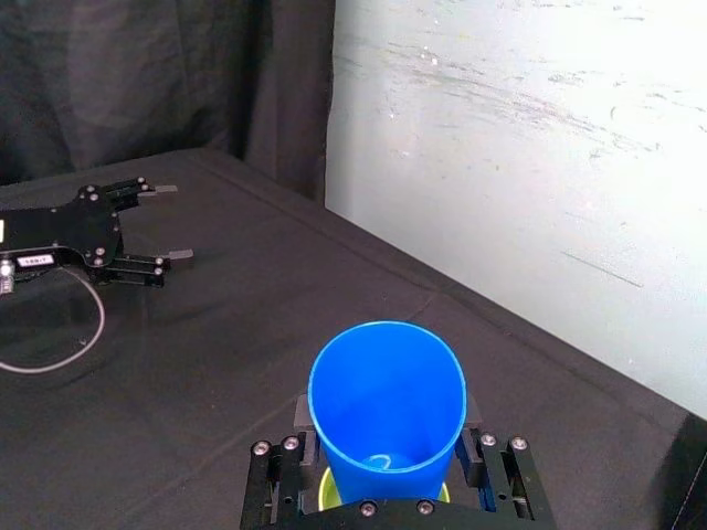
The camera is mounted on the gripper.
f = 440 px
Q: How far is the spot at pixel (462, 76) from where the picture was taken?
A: I'd estimate 70 centimetres.
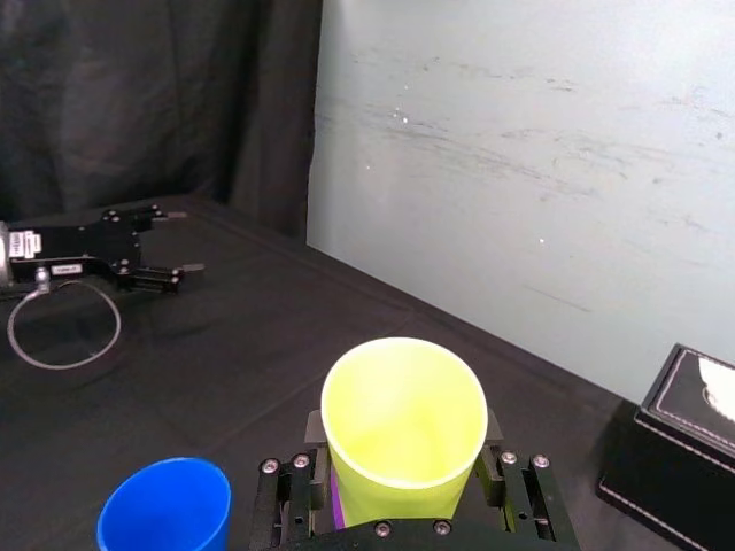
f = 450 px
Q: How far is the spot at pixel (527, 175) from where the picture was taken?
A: I'd estimate 73 centimetres.
